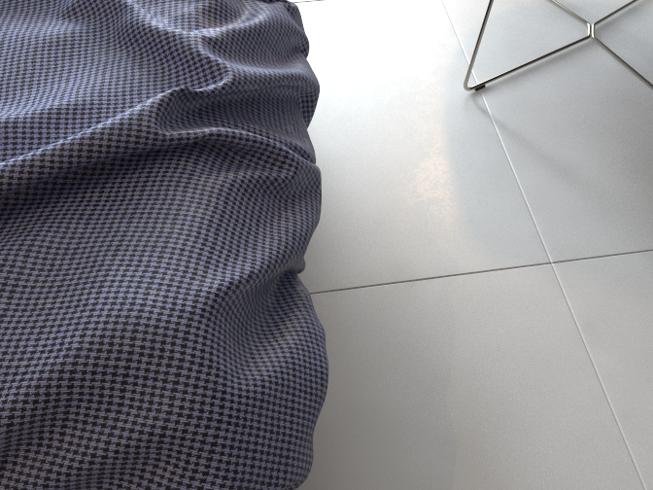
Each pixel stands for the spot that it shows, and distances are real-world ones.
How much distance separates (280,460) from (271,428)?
41 millimetres

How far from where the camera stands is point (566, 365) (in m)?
1.58

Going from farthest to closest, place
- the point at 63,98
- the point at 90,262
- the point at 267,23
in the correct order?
the point at 267,23 → the point at 63,98 → the point at 90,262

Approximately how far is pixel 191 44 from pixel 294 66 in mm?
255

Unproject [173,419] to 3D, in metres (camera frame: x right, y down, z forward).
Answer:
(-0.17, 0.19, 1.01)

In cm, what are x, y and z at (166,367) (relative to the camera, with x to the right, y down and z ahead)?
(-18, 14, 102)

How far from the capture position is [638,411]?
1.51m

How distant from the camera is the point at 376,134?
2037mm

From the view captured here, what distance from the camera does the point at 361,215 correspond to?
186cm

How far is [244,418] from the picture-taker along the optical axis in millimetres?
1048

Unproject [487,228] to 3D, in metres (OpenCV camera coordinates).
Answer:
(0.34, -0.03, 1.82)

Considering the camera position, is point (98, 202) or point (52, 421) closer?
point (52, 421)

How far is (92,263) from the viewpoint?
1.10m

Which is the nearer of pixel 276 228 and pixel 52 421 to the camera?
pixel 52 421

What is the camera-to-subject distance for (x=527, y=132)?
202 centimetres

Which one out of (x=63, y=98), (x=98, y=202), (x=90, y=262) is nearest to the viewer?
(x=90, y=262)

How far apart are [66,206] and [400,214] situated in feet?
2.78

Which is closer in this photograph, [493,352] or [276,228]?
[276,228]

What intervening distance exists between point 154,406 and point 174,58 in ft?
1.86

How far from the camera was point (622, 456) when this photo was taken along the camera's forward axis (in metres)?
1.46

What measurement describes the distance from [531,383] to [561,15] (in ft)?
4.05

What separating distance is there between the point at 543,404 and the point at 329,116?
0.90 metres

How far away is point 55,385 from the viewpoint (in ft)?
3.32
